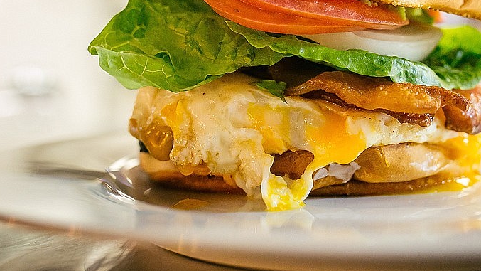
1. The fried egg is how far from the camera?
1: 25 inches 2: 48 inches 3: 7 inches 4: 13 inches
4
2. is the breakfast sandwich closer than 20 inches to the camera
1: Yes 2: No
1
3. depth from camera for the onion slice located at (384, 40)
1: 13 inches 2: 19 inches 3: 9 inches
1
